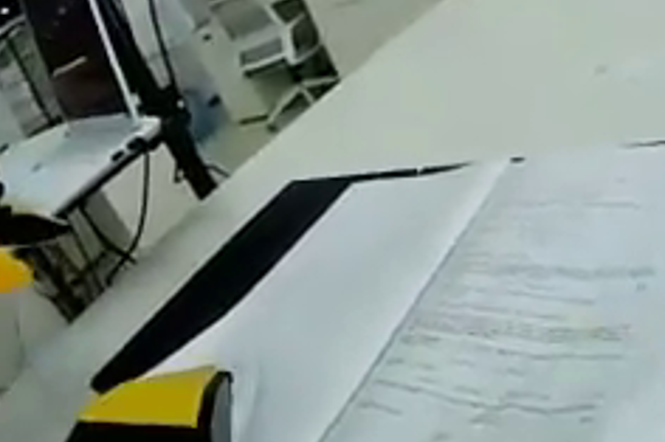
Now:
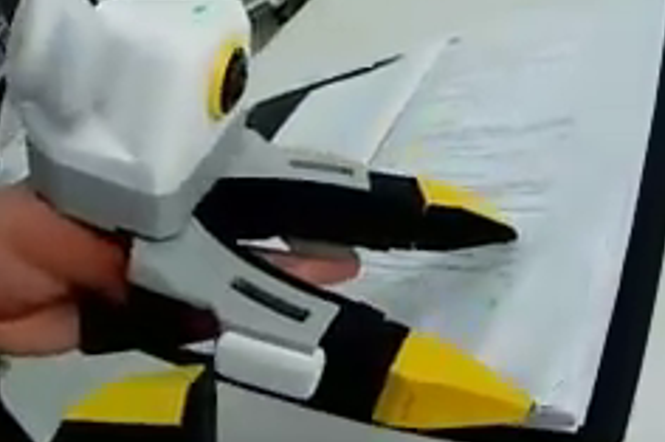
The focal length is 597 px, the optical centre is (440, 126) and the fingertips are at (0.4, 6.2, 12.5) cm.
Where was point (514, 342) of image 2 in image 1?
out of view
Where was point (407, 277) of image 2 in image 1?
[482, 410]
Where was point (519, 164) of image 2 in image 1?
[595, 310]
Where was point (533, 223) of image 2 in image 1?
[615, 372]
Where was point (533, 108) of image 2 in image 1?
[607, 253]
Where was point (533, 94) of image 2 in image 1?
[606, 238]
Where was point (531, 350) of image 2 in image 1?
out of view
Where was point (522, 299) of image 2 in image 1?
out of view
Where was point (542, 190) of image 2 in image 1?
[622, 339]
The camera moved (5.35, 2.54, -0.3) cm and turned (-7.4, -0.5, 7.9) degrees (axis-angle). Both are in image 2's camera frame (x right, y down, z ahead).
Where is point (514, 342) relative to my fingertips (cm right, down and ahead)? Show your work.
Same point in image 1: out of view, so can't triangulate
Depth by eye ≈ 21.3 cm
Right of the camera ≈ 2.8 cm
Down from the camera ≈ 8.1 cm
Offset = (right, down, depth) − fingertips = (2.8, 8.1, 21.3) − (0.4, 6.2, 12.5) = (2.4, 1.9, 8.8) cm
Between the fingers? no
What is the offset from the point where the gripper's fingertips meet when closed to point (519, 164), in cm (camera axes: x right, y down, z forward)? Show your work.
Same point in image 1: (595, 310)
Lens distortion: too large to triangulate
Depth by eye ≈ 30.4 cm
Right of the camera = (x − centre x) × depth / focal length = (519 − 440) × 30.4 / 597 = 4.0 cm
Down from the camera = (y − centre y) × depth / focal length = (164 − 126) × 30.4 / 597 = 1.9 cm
Offset = (right, down, depth) − fingertips = (4.0, 1.9, 30.4) − (0.4, 6.2, 12.5) = (3.6, -4.3, 17.9) cm
Between the fingers? no
